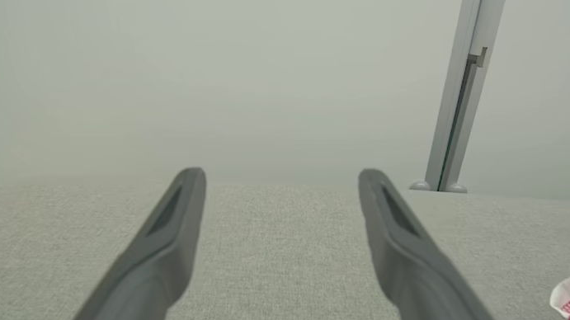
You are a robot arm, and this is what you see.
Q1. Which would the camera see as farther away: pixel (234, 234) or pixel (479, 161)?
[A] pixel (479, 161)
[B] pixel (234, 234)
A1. A

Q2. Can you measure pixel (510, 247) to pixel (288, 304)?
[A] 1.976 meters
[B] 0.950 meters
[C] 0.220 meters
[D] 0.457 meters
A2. C

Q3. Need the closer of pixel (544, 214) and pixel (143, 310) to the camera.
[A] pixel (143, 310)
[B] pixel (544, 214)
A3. A

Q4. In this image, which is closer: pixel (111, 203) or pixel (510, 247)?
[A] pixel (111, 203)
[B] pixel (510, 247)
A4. B

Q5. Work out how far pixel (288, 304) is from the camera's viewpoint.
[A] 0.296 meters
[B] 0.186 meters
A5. A

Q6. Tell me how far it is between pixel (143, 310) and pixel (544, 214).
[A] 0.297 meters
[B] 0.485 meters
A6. B

